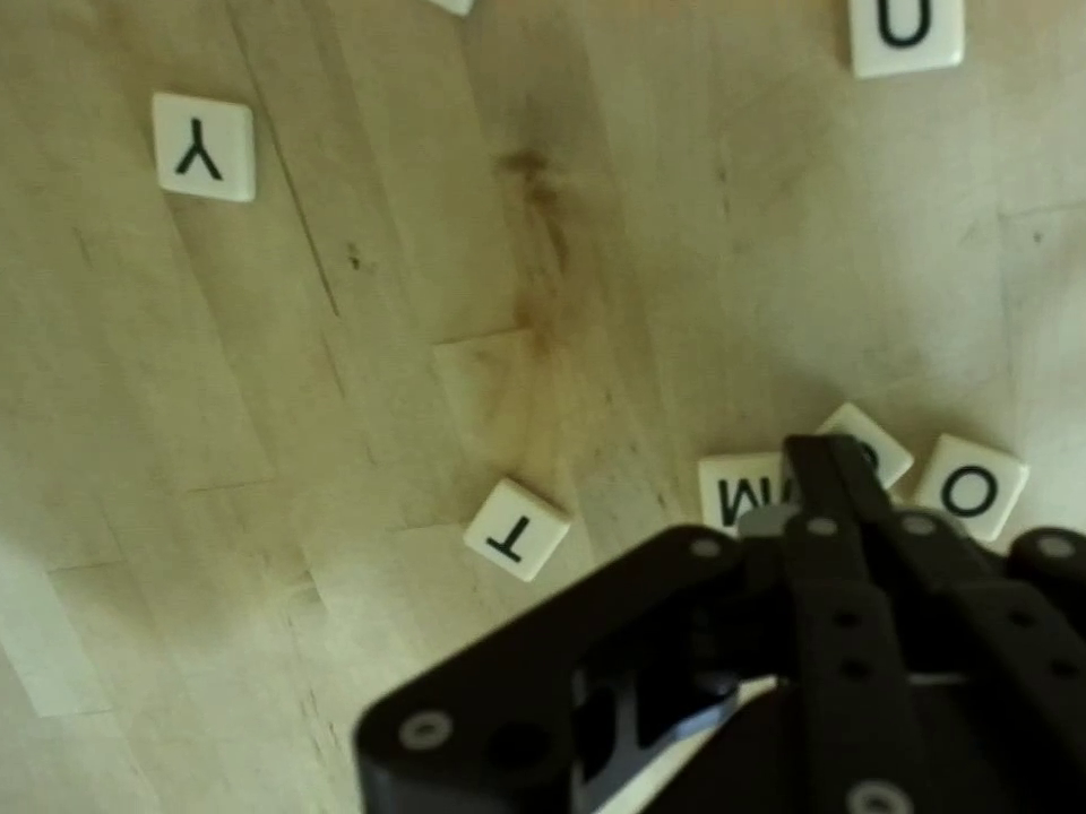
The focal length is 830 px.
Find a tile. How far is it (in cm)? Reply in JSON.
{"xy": [886, 450], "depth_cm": 17.1}
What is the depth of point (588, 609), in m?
0.106
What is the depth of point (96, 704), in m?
0.223
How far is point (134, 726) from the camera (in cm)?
22.4
